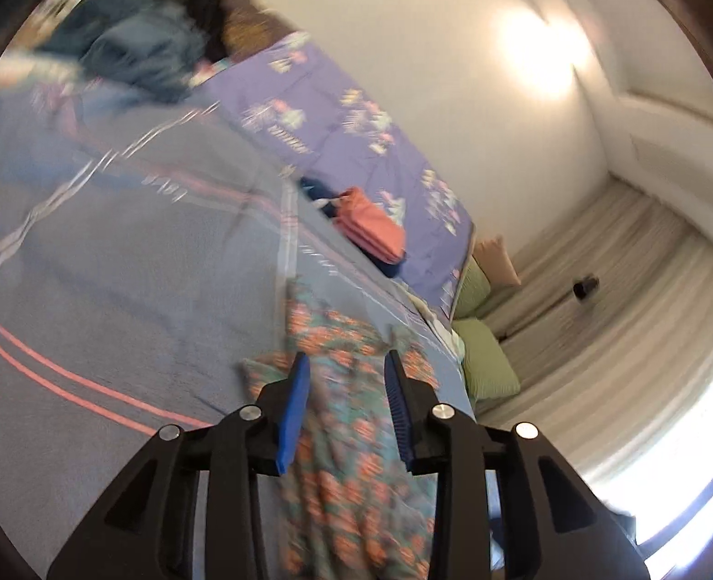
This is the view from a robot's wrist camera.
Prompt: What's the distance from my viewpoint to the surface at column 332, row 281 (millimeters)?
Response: about 382 mm

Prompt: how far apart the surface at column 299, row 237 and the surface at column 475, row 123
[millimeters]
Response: about 1480 mm

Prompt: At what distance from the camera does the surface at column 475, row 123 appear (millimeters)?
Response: about 1304 mm

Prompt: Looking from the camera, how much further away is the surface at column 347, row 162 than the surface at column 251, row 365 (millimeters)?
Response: about 842 mm

